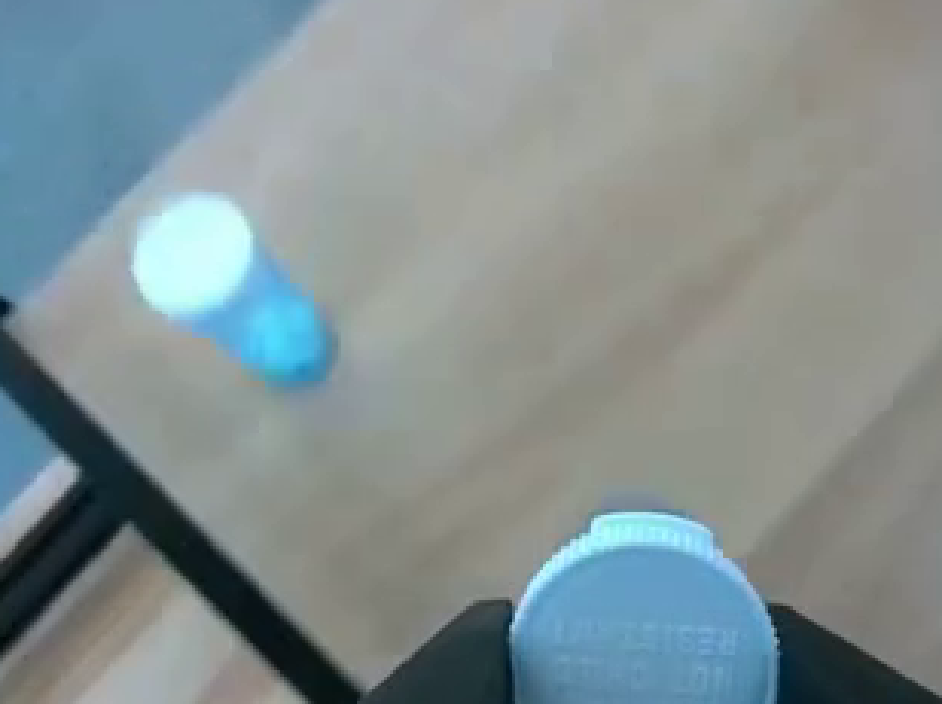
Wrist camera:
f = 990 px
A gripper closing on the pale blue bottle at (208, 275) needs an opening of about 2.3 cm.
